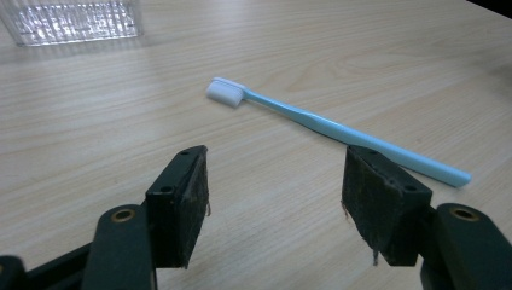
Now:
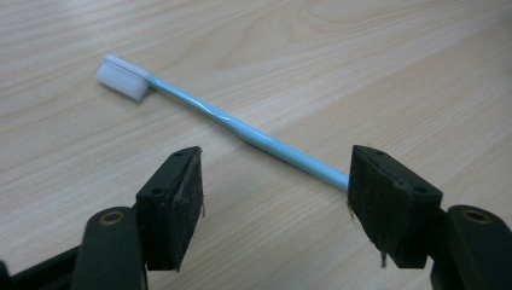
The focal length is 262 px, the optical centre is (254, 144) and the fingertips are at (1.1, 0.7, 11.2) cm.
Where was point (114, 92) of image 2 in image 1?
[217, 102]
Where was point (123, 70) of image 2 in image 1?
[227, 85]
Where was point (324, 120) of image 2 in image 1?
[376, 123]
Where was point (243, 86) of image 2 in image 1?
[308, 101]
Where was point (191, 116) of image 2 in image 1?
[275, 117]
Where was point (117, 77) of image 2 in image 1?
[222, 89]
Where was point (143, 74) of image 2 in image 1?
[241, 86]
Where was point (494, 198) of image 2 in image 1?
out of view
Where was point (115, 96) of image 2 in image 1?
[218, 104]
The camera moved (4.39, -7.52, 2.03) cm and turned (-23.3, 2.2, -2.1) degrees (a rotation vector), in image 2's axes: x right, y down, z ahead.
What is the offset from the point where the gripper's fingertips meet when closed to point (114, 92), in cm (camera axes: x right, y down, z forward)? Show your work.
In image 1: (217, 102)
Lens distortion: small
With the camera's turn undone = (217, 102) rotated by (23.3, -2.2, 2.1) degrees = (203, -25)
Disparity in y = -25 − 92 = -117 px
Pixels from centre = -25 − 144 = -169 px
Depth = (focal length × move down − pixels from centre × move ahead) / disparity = (262 × (-7.52) − (-169) × 2.03) / (-117) = (-1970.24 − (-343.07)) / (-117) = -1627.17 / (-117) = 13.9 cm
Right of the camera = (x − centre x) × depth / focal length = (114 − 254) × 13.9 / 262 = -7.4 cm
Down from the camera = (y − centre y) × depth / focal length = (92 − 144) × 13.9 / 262 = -2.8 cm
From the fingertips = (right, down, depth) − fingertips = (-7.4, -2.8, 13.9) − (1.1, 0.7, 11.2) = (-8.5, -3.5, 2.7) cm
Between the fingers? no
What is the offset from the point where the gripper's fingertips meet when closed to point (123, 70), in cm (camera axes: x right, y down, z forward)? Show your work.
In image 1: (227, 85)
Lens distortion: small
With the camera's turn undone = (227, 85) rotated by (23.3, -2.2, 2.1) degrees = (215, -49)
Disparity in y = -49 − 70 = -119 px
Pixels from centre = -49 − 144 = -193 px
Depth = (focal length × move down − pixels from centre × move ahead) / disparity = (262 × (-7.52) − (-193) × 2.03) / (-119) = (-1970.24 − (-391.79)) / (-119) = -1578.45 / (-119) = 13.3 cm
Right of the camera = (x − centre x) × depth / focal length = (123 − 254) × 13.3 / 262 = -6.7 cm
Down from the camera = (y − centre y) × depth / focal length = (70 − 144) × 13.3 / 262 = -3.8 cm
From the fingertips = (right, down, depth) − fingertips = (-6.7, -3.8, 13.3) − (1.1, 0.7, 11.2) = (-7.8, -4.5, 2.1) cm
Between the fingers? no
